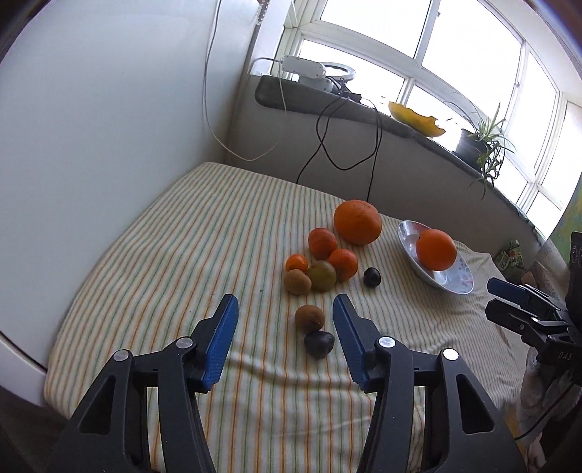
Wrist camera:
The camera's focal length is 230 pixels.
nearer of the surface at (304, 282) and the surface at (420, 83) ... surface at (304, 282)
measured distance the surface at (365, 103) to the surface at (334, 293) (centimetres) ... 127
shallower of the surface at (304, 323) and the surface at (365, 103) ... surface at (304, 323)
